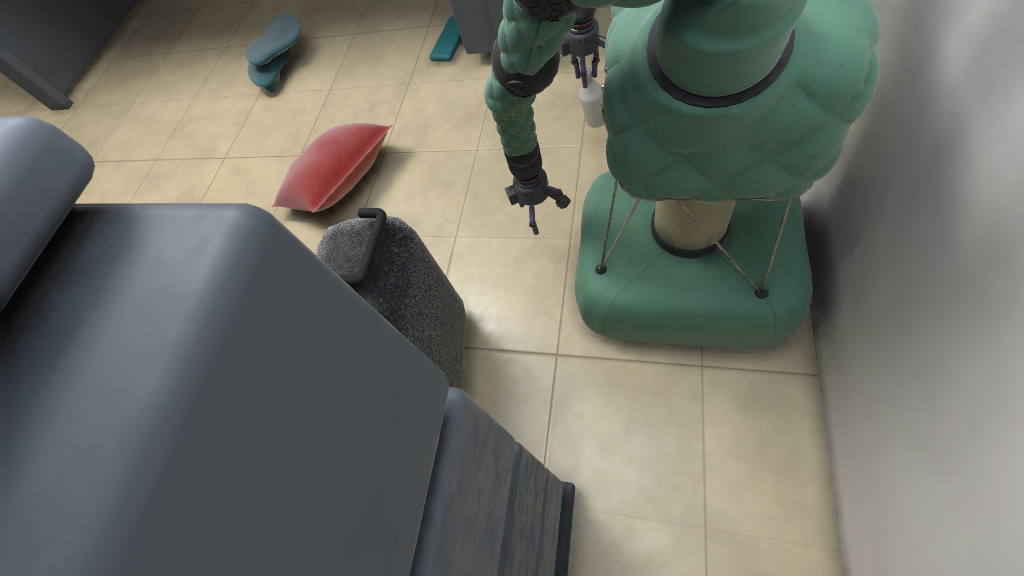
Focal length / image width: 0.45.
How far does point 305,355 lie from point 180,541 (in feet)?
0.247

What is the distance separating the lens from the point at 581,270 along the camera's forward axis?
1.146m

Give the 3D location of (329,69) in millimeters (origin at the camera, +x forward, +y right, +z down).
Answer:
(2061, -791, -948)

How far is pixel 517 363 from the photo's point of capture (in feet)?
4.136

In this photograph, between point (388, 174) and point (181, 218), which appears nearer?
point (181, 218)

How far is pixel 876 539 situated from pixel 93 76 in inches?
141.49

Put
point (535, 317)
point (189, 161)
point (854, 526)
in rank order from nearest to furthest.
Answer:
point (854, 526) < point (535, 317) < point (189, 161)

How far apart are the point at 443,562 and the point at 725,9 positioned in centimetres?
53.8

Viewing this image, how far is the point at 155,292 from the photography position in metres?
0.163

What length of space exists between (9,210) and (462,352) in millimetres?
1086

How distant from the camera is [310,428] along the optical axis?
0.682ft

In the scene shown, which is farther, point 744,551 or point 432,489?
point 744,551

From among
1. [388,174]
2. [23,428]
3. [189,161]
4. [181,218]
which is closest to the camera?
[23,428]

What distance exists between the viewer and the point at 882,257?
83.3cm

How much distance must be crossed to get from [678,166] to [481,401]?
0.783 m

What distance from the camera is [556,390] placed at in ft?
3.955

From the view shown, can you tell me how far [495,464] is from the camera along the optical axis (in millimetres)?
500

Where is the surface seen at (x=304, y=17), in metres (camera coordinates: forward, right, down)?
(2.305, -1.007, -1.312)

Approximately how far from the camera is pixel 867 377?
0.867 m

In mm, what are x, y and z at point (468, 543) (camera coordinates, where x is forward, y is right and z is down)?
(425, -39, 228)

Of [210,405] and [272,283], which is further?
[272,283]

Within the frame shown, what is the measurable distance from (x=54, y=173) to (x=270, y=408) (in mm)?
114

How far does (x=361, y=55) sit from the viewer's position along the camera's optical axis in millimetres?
2059
